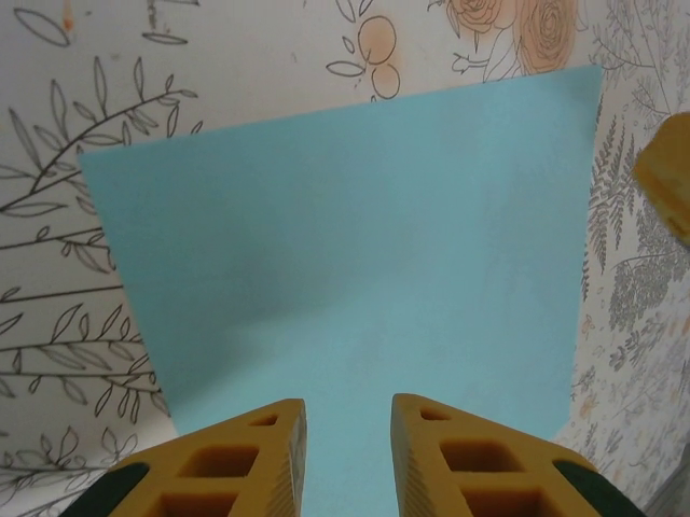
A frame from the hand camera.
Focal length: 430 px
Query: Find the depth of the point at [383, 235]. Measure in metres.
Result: about 0.123 m
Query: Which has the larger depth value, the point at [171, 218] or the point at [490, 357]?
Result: the point at [490, 357]
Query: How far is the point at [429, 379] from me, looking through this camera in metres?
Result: about 0.155 m
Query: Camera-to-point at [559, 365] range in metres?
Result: about 0.222 m
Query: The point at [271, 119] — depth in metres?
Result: about 0.095 m
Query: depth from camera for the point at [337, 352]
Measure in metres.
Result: about 0.124 m
